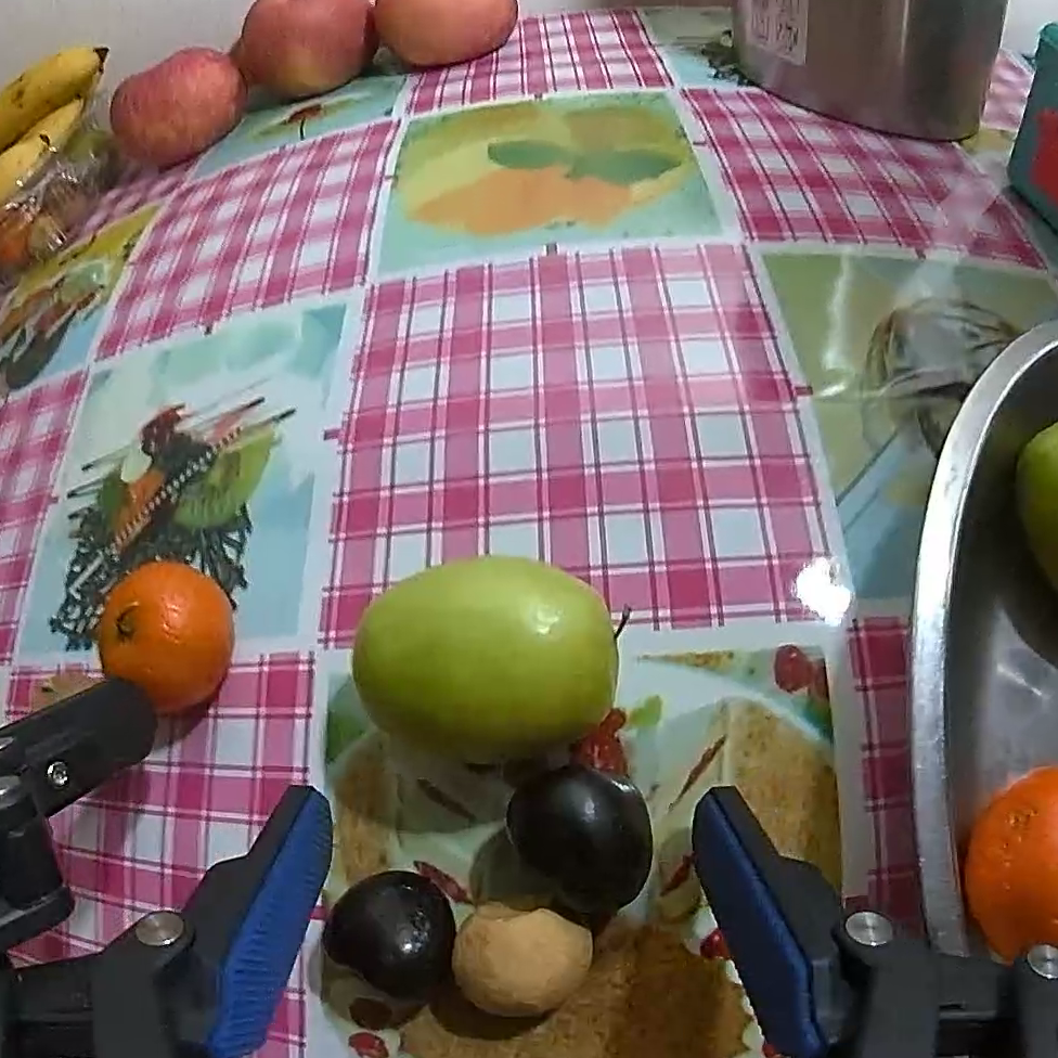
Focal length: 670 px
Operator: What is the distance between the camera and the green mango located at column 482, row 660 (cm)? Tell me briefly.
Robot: About 11.1 centimetres from the camera.
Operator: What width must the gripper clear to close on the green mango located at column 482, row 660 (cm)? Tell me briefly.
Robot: I'd estimate 4.8 centimetres.
